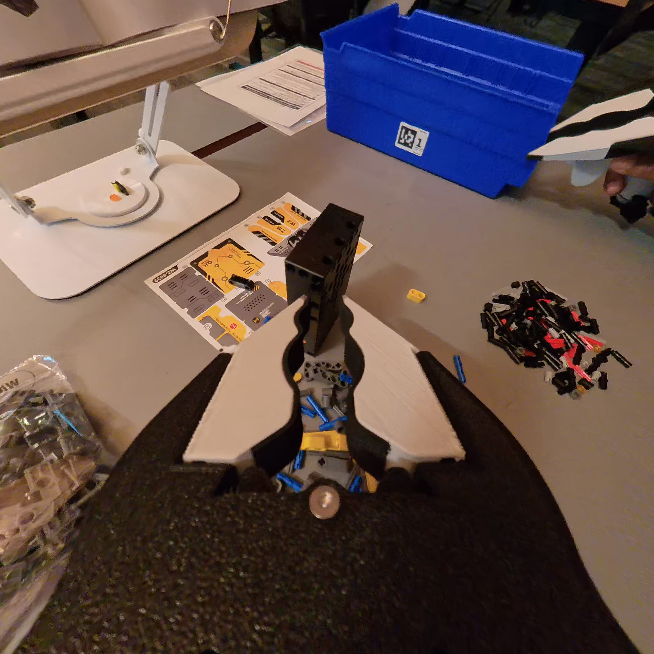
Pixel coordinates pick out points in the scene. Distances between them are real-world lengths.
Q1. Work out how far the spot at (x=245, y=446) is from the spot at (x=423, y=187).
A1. Approximately 395 millimeters

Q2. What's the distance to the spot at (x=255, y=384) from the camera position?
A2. Approximately 83 millimeters

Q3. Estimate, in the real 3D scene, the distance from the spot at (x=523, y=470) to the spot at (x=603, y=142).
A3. Approximately 360 millimeters

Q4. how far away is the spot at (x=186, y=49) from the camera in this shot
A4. Approximately 189 millimeters

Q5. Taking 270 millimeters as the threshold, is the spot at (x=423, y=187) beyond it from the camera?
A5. Yes

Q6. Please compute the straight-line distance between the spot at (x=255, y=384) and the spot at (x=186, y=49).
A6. Approximately 246 millimeters

